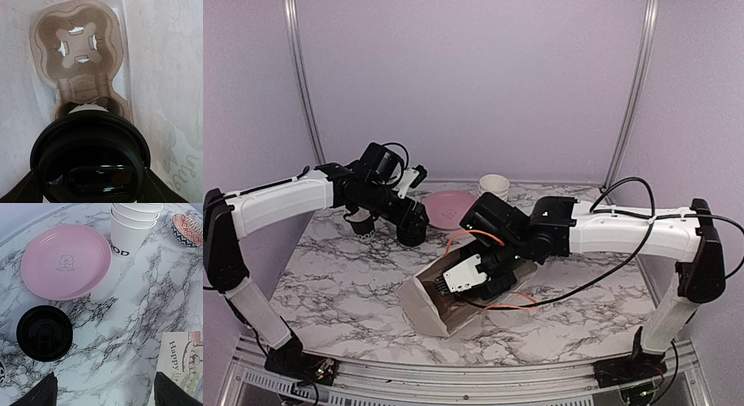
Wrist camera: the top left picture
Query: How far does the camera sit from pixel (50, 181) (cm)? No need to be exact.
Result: 7 centimeters
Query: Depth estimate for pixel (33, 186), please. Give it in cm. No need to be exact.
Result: 7 centimeters
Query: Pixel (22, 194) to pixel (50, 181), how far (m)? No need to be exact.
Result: 0.02 meters
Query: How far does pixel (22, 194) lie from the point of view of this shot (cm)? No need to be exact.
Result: 6 centimeters
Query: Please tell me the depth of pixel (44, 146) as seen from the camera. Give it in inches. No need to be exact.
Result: 3 inches
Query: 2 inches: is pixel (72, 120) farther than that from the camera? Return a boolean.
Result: true
